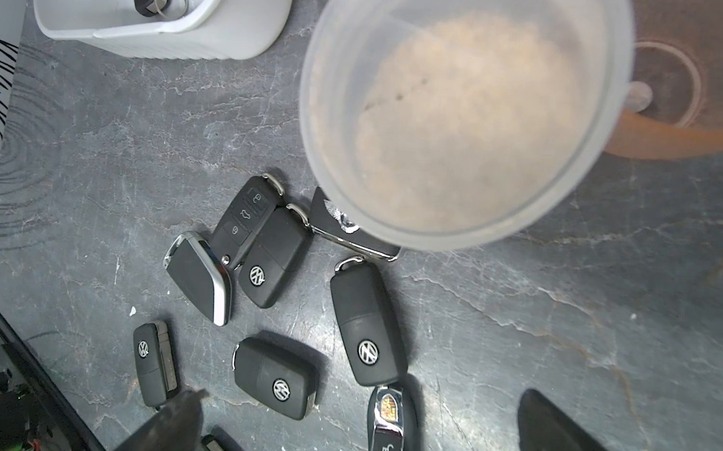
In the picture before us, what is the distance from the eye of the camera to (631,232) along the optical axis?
147mm

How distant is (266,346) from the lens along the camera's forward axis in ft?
0.740

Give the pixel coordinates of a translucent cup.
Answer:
[462,91]

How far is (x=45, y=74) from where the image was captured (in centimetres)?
40.3

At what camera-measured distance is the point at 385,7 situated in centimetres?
7.5

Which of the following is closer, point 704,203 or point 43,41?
point 704,203

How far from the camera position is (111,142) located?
332 millimetres

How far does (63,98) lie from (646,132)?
53.8cm

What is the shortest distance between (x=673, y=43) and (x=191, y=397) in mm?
221

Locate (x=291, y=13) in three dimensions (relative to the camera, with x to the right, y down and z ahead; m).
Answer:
(-0.051, -0.145, 0.231)

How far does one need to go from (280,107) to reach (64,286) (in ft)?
1.119

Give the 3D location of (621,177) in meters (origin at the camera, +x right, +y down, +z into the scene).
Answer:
(0.120, -0.021, 0.149)

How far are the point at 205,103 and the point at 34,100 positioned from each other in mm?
332

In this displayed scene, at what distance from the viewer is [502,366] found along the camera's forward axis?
0.170 metres

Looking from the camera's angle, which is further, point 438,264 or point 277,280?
point 277,280

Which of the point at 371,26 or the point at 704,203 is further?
the point at 704,203

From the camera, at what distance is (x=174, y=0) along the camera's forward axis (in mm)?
270

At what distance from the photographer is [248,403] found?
0.246 metres
